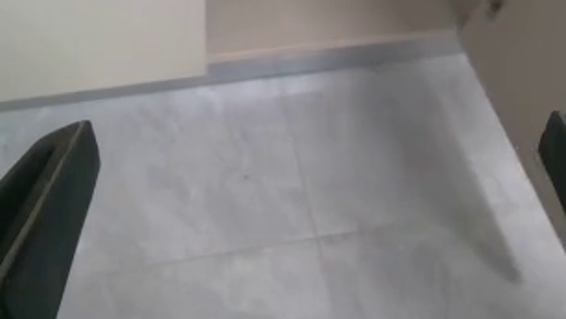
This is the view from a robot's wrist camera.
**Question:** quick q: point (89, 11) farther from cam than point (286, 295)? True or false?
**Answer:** false

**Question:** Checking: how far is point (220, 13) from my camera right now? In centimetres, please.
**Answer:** approximately 81.1 cm

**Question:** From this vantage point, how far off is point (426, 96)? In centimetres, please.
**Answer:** approximately 97.3 cm

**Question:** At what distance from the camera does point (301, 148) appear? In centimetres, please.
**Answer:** approximately 90.1 cm

